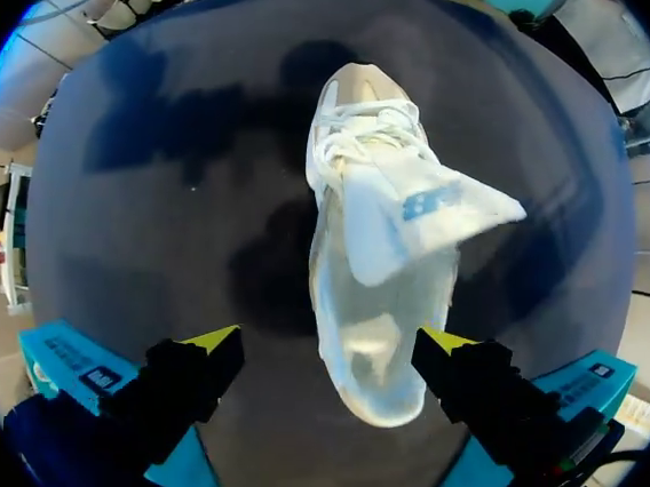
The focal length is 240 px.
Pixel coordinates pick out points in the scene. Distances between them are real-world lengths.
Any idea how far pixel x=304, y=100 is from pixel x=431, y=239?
0.225 m
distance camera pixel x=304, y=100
0.223 m
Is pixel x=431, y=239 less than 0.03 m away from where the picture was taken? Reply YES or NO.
NO
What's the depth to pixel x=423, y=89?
0.219 m
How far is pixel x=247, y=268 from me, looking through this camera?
0.229 m
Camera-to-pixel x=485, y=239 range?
0.222 m
